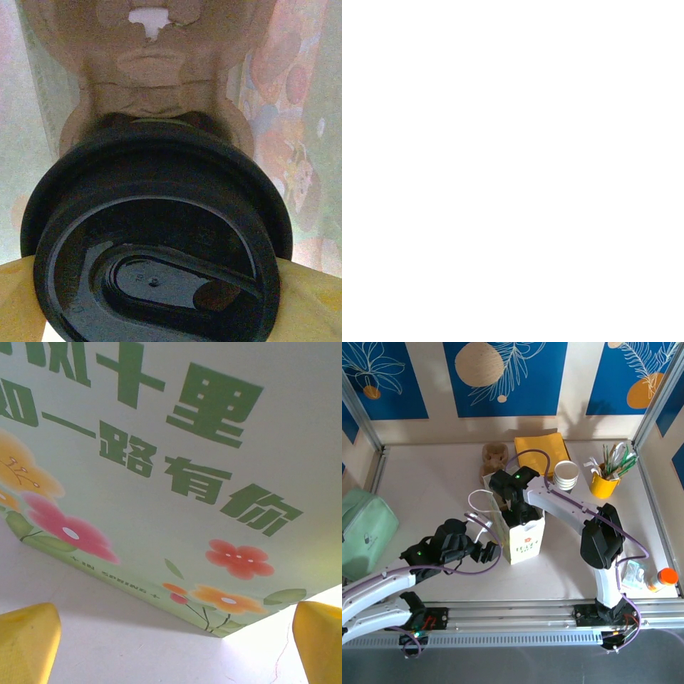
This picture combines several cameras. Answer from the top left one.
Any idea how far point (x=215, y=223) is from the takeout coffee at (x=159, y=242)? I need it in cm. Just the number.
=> 1.6
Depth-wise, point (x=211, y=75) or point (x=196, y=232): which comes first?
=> point (x=196, y=232)
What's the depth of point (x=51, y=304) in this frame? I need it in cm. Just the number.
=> 8.0
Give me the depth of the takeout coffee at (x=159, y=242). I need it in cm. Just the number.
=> 7.8
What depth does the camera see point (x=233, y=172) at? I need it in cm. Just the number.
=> 8.8
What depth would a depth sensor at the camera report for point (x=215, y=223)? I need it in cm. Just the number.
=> 7.7
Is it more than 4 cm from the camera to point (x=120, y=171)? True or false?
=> true
